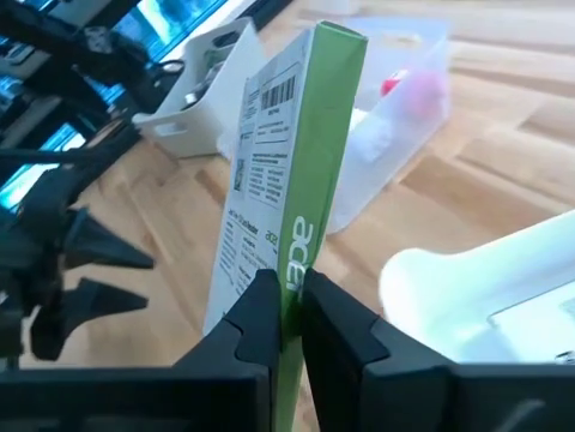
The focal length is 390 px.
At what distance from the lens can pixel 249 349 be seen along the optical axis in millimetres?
63

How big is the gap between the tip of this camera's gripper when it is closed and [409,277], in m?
0.130

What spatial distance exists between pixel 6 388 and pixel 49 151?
75.2 cm

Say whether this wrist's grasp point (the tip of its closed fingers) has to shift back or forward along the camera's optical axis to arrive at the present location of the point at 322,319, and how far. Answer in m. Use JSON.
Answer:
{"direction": "back", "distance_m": 0.031}

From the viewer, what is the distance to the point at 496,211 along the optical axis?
301mm

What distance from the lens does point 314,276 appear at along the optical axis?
99 millimetres

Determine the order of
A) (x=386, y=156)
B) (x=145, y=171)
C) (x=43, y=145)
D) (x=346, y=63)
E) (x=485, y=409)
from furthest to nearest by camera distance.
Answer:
(x=43, y=145) → (x=145, y=171) → (x=386, y=156) → (x=346, y=63) → (x=485, y=409)

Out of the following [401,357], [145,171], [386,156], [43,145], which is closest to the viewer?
[401,357]

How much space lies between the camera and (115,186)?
62.0cm

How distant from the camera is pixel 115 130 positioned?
0.706m

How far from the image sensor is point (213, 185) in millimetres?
492

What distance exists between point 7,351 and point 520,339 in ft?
1.110

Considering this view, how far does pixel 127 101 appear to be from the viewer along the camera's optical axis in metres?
0.650

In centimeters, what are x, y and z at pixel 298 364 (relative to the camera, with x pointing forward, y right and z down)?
(10.3, 0.3, 3.9)

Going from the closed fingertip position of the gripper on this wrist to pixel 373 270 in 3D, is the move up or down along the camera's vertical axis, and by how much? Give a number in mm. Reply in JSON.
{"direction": "down", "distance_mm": 24}

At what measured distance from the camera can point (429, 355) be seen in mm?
63

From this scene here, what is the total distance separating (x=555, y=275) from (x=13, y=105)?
4.132ft

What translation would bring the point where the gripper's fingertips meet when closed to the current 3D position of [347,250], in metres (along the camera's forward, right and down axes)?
(0.230, 0.049, 0.010)

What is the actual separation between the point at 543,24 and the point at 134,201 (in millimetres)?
527

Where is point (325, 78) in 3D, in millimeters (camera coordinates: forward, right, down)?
(96, 9, -33)

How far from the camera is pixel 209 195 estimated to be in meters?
0.484

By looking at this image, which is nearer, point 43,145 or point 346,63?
point 346,63

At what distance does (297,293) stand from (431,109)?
0.310 meters

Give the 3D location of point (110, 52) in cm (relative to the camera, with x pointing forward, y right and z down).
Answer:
(59.0, -27.7, -25.7)

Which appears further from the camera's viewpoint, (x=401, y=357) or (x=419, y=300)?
(x=419, y=300)

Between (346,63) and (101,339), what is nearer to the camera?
(346,63)

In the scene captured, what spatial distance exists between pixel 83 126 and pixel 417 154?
0.872 meters
